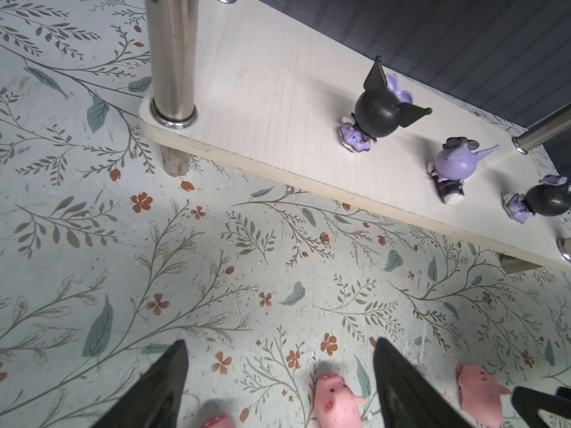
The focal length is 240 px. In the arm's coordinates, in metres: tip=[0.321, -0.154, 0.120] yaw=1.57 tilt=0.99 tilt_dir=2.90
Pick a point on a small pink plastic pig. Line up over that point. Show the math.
Small pink plastic pig: pixel (336, 402)
Spot straight below the gripper: (229, 353)
Error right in the picture: about 0.075 m
Error up in the picture: about -0.029 m
Picture right, in the arm's axes = (cos(yaw), sin(yaw)) = (cos(1.57), sin(1.57)) = (0.001, 1.000)
Picture up, in the arm's axes = (-sin(yaw), cos(yaw)) = (-1.000, 0.001)
Move = error right * picture right + error up * picture up = 0.075 * (0.001, 1.000) + (-0.029) * (-1.000, 0.001) = (0.029, 0.075) m
Goal = tip + move = (0.321, -0.154) + (0.029, 0.075) = (0.350, -0.079) m
Distance to move = sqrt(0.029^2 + 0.075^2) = 0.080 m
Lined up before the move (within 0.02 m)? 0.080 >= 0.02, so no
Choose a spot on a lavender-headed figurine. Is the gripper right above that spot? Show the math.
Lavender-headed figurine: pixel (453, 166)
Spot straight below the gripper: (229, 353)
Error right in the picture: about 0.179 m
Error up in the picture: about 0.143 m
Picture right, in the arm's axes = (cos(yaw), sin(yaw)) = (cos(1.57), sin(1.57)) = (0.001, 1.000)
Picture up, in the arm's axes = (-sin(yaw), cos(yaw)) = (-1.000, 0.001)
Move = error right * picture right + error up * picture up = 0.179 * (0.001, 1.000) + 0.143 * (-1.000, 0.001) = (-0.143, 0.179) m
Goal = tip + move = (0.321, -0.154) + (-0.143, 0.179) = (0.178, 0.025) m
Distance to move = sqrt((-0.143)^2 + 0.179^2) = 0.229 m
Lined up (within 0.02 m)? 0.229 >= 0.02, so no
